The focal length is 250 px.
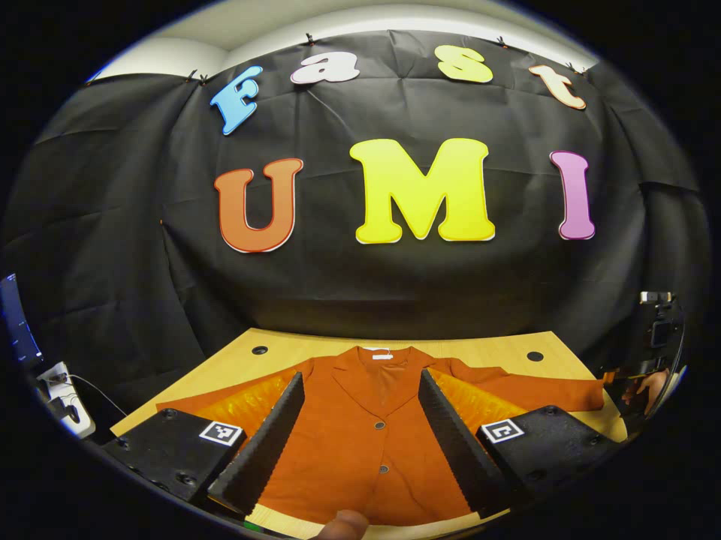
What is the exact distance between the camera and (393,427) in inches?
13.82

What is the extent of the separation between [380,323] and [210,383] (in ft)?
1.73

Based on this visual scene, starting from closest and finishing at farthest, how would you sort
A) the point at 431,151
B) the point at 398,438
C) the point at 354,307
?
1. the point at 398,438
2. the point at 431,151
3. the point at 354,307

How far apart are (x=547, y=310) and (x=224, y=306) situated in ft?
3.67

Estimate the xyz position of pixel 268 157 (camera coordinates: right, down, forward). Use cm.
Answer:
(-27.4, -38.3, 60.6)

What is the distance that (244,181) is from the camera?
0.63 meters

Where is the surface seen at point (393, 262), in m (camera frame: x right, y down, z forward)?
(0.082, -0.020, 0.588)

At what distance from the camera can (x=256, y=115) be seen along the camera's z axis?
57.7 centimetres

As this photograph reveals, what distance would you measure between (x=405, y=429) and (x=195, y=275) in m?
0.86

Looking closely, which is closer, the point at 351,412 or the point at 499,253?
the point at 351,412

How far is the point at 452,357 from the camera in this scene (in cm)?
56.1

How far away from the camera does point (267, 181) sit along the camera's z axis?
0.62 m

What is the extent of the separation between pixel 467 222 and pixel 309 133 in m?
0.51

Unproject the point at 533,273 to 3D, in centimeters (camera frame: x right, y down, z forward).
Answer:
(46.6, 0.6, 52.7)

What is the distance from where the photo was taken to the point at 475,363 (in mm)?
521

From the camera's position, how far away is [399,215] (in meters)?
0.56

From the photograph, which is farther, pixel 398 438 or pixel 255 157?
pixel 255 157

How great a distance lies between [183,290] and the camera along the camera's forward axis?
2.410 ft

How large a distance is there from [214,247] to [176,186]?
0.33 meters

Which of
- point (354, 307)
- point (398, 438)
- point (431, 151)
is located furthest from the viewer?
point (354, 307)

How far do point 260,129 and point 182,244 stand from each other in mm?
525

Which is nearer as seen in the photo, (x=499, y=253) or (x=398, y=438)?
(x=398, y=438)

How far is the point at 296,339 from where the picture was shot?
2.500ft
